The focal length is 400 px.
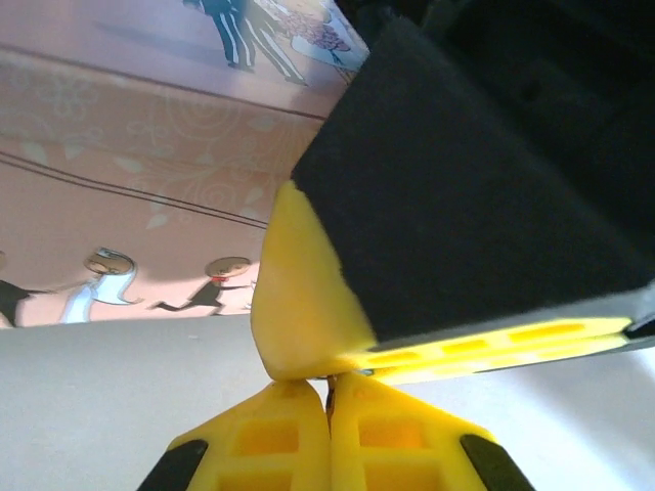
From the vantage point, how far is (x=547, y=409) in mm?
223

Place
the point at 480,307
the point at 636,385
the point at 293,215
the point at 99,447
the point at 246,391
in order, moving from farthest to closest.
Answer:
the point at 636,385, the point at 246,391, the point at 99,447, the point at 293,215, the point at 480,307

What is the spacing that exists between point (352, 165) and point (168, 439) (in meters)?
0.117

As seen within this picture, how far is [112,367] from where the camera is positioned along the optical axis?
13.7cm

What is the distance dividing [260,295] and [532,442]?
19.4cm

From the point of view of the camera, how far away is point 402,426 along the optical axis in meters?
0.070

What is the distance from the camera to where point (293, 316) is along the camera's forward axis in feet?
0.231

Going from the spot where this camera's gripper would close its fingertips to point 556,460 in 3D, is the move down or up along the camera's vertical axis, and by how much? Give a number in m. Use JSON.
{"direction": "down", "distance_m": 0.076}

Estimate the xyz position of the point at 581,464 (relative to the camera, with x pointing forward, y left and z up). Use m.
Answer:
(0.210, -0.134, -0.116)

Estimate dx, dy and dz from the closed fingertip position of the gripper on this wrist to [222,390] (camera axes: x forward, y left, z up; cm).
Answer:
(5.6, 4.1, -1.9)

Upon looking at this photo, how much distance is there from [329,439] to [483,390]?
0.174 m

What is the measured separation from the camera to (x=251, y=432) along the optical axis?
2.64 inches

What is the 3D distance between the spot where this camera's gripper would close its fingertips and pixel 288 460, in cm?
3.7

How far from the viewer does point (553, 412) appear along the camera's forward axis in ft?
0.733

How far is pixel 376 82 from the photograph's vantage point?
0.212ft

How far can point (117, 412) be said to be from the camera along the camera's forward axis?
0.426 feet

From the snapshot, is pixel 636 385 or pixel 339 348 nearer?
pixel 339 348

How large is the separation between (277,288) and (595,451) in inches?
9.43

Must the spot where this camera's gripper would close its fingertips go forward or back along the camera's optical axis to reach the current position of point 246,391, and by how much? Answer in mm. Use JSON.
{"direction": "forward", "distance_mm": 60}

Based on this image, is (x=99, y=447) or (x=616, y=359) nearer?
(x=99, y=447)

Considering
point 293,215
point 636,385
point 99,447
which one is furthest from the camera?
point 636,385

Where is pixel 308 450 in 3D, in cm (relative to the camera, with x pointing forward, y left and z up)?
(6.0, 0.3, -3.1)

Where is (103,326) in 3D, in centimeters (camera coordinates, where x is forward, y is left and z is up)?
(14.3, 8.0, -2.9)

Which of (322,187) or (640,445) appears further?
(640,445)

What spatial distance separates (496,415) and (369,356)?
0.178 m

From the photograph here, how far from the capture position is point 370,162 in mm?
62
